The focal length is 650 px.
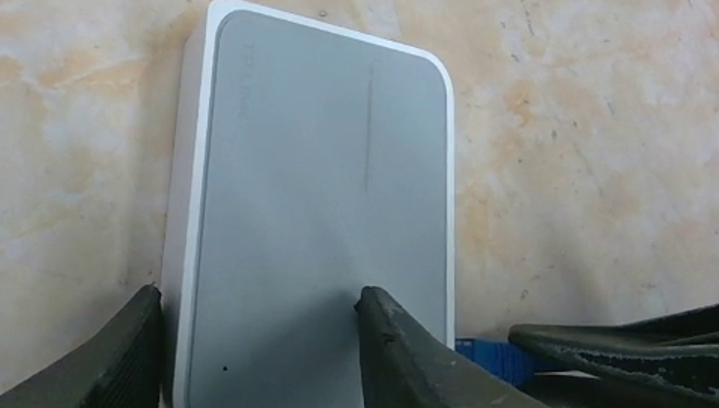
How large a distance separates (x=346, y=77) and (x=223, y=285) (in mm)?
61

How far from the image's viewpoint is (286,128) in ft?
0.497

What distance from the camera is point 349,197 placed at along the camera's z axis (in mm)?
156

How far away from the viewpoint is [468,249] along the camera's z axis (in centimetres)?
19.9

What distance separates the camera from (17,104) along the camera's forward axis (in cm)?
14.4

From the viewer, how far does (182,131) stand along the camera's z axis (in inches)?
6.01

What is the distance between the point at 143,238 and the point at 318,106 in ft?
0.174

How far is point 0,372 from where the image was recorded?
131mm

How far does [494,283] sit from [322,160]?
7.5cm

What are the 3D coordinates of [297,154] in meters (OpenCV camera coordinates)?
(-0.015, -0.012, 0.152)

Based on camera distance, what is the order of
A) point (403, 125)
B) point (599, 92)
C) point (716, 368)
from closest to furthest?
point (716, 368)
point (403, 125)
point (599, 92)

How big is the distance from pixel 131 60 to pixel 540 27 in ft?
0.465

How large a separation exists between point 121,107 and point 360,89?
0.060 metres

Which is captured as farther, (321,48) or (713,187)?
(713,187)

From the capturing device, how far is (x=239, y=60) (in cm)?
14.9

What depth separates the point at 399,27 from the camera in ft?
0.670

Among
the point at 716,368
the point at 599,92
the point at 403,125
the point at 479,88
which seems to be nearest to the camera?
the point at 716,368

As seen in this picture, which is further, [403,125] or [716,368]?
[403,125]

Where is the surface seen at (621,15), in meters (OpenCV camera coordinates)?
(0.095, -0.069, 0.255)

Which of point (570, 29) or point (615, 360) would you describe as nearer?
point (615, 360)

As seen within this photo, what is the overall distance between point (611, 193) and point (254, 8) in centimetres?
14.1

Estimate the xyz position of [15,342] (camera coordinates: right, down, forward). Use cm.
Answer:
(-7.6, 3.1, 13.4)

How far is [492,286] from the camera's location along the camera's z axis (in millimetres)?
201
